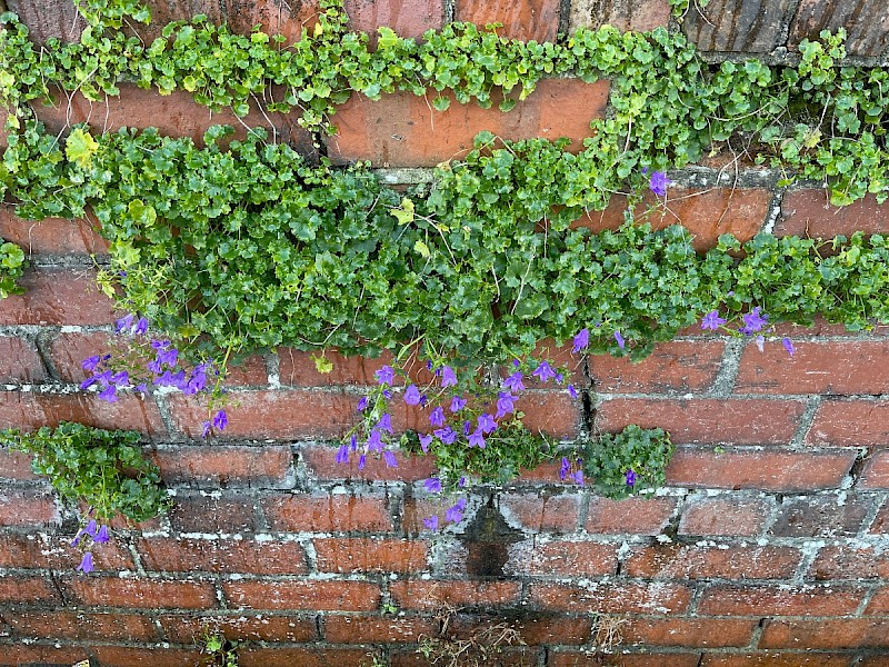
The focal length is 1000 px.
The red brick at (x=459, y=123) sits 31.1 inches from the camera.
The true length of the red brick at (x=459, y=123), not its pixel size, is 8.6 inches.
